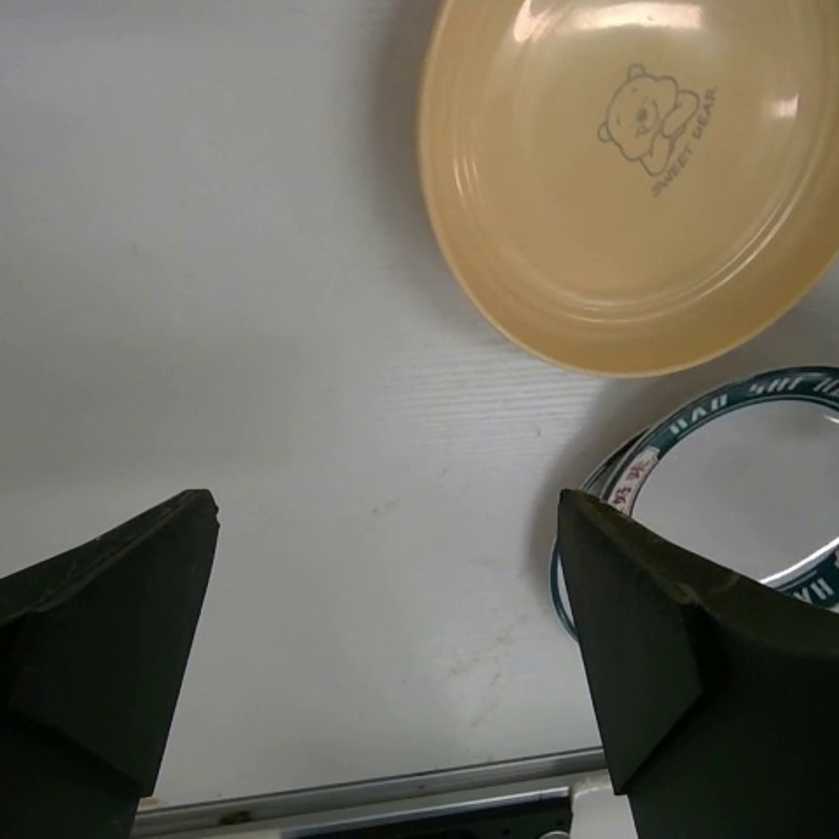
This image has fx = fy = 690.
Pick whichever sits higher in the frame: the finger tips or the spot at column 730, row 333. The spot at column 730, row 333.
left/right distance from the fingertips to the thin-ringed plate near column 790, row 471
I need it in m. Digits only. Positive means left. -0.216
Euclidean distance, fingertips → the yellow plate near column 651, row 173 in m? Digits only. 0.211
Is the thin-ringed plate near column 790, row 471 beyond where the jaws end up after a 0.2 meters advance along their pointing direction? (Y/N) N.
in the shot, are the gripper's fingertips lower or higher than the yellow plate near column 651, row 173 Lower.
